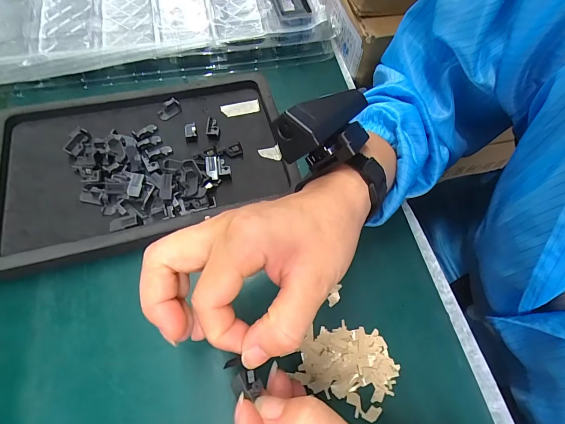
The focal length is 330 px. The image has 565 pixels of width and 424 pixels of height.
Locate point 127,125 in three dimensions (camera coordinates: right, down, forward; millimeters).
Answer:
(-146, -82, 312)

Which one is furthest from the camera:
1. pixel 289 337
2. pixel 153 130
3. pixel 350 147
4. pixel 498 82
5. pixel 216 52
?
pixel 216 52

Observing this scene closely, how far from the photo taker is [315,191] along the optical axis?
19.9 cm

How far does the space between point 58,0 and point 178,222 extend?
0.280m

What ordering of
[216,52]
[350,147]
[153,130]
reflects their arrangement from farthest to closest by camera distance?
[216,52] > [153,130] > [350,147]

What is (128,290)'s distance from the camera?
0.262 m

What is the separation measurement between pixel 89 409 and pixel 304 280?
17.9 centimetres

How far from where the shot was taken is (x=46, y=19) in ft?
1.067

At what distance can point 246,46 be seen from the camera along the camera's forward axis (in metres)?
0.349

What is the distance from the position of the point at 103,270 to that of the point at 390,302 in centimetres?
23.1

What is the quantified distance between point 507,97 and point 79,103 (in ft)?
1.185

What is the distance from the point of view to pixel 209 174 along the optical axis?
0.286 m

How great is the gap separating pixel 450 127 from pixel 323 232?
17.2cm

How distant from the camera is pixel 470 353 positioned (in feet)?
0.828

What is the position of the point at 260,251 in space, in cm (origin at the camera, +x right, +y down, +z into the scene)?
(-1.0, 1.9, 15.8)

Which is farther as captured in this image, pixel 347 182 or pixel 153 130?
pixel 153 130

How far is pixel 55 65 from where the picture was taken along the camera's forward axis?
0.314 m

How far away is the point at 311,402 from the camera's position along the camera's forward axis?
0.150 meters

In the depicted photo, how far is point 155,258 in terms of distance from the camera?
166 mm

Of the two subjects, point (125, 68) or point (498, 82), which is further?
point (125, 68)

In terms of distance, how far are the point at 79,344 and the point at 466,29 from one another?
35.2cm

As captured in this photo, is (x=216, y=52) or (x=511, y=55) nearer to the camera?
(x=511, y=55)

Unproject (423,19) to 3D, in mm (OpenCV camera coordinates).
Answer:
(113, -155, 251)
